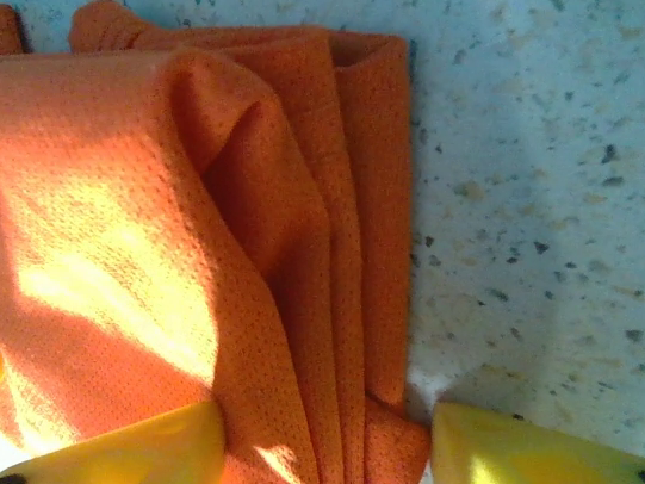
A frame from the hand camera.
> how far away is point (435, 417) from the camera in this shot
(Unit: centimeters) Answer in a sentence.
The camera sees point (435, 417) at a depth of 8.8 centimeters.
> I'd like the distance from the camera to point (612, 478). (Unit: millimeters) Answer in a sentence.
Seen from the camera, point (612, 478) lies at a depth of 61 millimeters.
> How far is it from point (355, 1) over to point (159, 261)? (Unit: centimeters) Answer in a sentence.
From point (355, 1) to point (159, 261) it is 4.8 centimeters.
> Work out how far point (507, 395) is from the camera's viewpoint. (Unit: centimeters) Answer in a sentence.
The distance between the lens and point (507, 395) is 8.1 centimeters.
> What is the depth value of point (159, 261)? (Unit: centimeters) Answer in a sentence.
From the lens, point (159, 261) is about 7.0 centimeters away.
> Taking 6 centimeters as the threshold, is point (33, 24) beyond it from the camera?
yes
